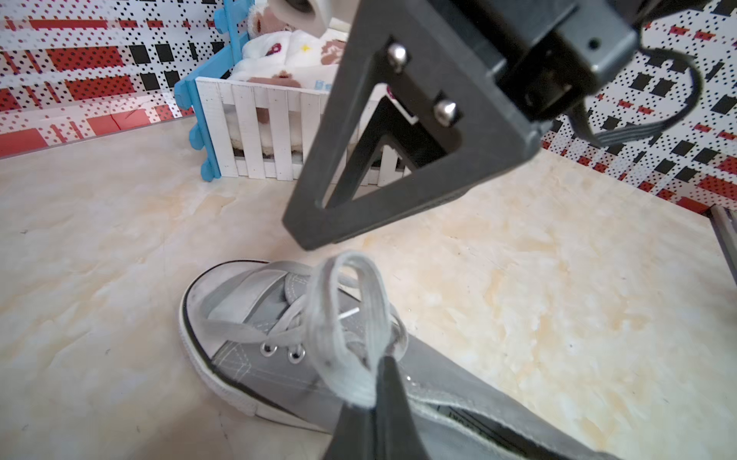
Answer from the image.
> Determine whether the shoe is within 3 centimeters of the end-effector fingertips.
no
